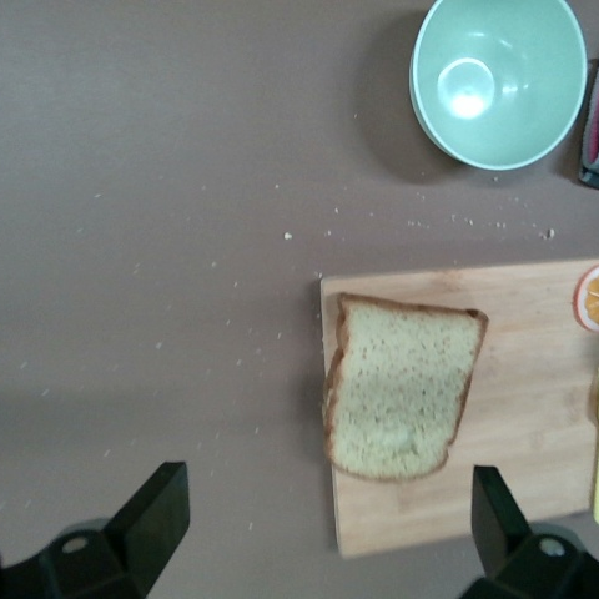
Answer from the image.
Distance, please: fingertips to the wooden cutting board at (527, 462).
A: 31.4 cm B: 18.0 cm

A

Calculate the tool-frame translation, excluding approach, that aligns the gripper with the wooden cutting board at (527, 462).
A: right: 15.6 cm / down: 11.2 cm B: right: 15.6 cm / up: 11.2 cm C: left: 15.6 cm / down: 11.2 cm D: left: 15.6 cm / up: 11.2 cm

A

